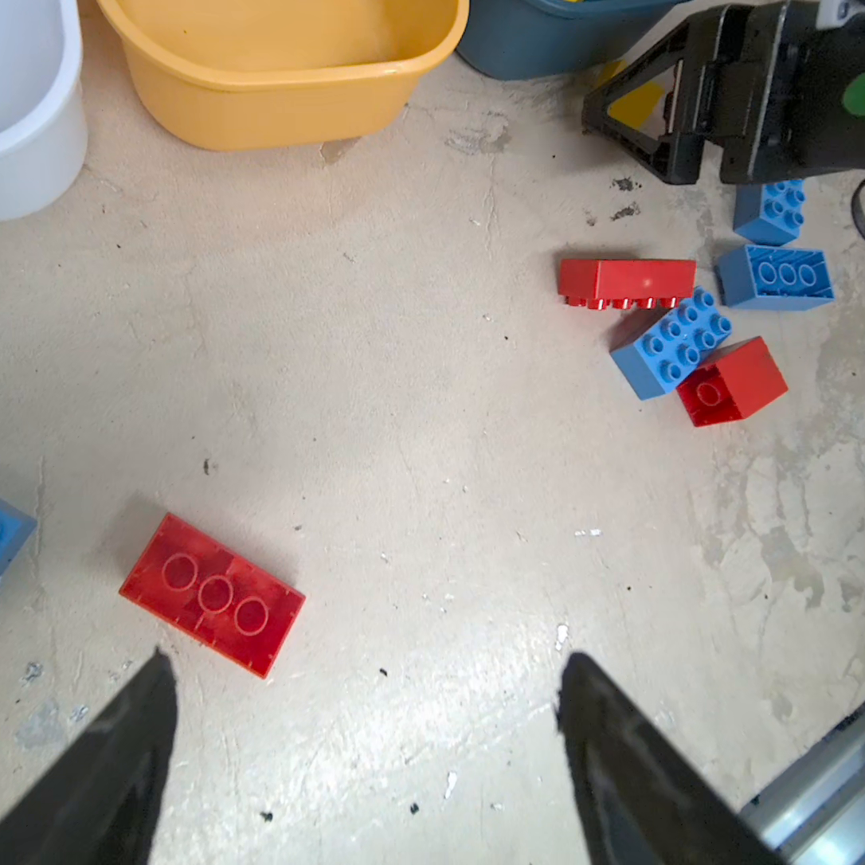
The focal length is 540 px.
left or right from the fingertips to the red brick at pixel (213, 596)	Left
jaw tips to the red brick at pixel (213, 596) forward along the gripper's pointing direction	9 centimeters
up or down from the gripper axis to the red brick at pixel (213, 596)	Down
